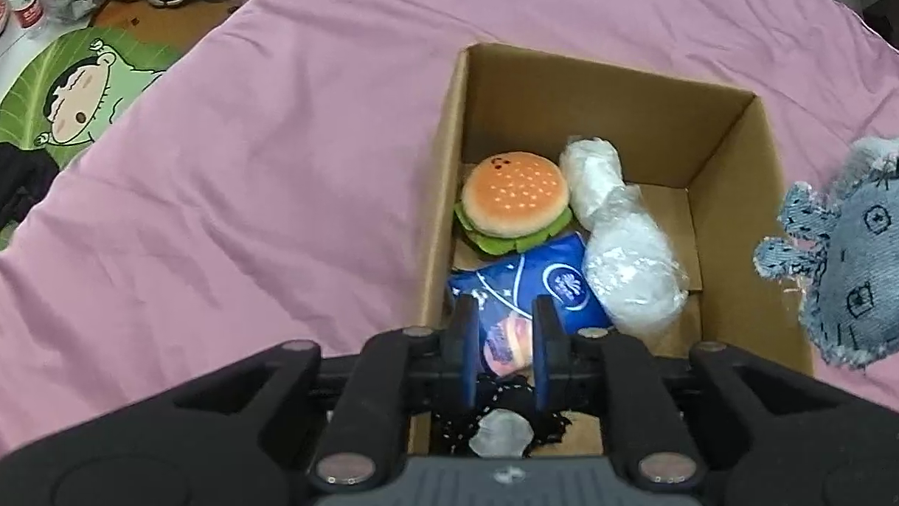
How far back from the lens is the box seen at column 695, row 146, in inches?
The depth is 11.5 inches.
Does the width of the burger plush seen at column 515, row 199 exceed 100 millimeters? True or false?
false
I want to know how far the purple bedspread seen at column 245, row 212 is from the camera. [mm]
The camera is 273 millimeters from the purple bedspread seen at column 245, row 212.
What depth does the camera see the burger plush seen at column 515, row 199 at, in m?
I'd estimate 0.269 meters.
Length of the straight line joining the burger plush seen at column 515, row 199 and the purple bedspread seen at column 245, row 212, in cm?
Around 14.6 centimeters.
